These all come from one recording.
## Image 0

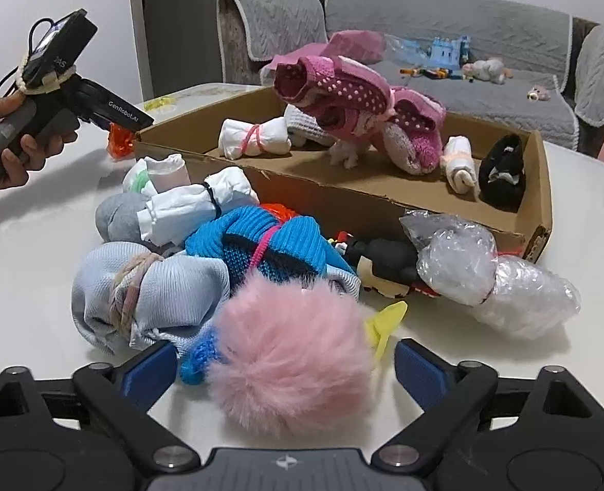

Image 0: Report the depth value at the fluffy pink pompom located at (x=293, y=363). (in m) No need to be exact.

0.11 m.

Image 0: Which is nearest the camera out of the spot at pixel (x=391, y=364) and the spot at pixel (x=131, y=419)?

The spot at pixel (x=131, y=419).

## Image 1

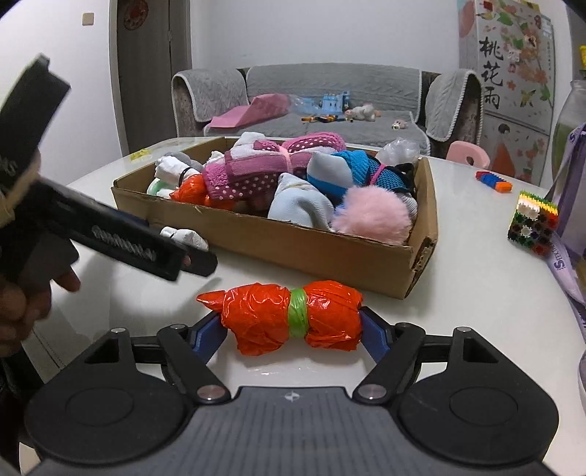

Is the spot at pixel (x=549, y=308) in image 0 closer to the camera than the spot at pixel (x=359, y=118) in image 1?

Yes.

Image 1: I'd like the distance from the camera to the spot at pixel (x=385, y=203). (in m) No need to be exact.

0.18 m.

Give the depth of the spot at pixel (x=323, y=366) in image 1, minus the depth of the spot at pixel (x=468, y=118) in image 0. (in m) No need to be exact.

-0.21 m.

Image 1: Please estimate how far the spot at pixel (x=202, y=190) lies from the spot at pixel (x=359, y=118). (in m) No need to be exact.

1.29 m.

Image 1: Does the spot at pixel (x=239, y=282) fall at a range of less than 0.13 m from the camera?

No.

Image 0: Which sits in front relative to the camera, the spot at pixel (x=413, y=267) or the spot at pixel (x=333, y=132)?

The spot at pixel (x=413, y=267).

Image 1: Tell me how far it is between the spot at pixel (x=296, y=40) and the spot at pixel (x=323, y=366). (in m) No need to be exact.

1.99 m.

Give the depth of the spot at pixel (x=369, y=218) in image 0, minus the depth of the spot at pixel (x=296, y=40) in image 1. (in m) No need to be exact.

-1.25 m.

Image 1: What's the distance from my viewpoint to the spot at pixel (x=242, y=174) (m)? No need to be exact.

0.22 m.

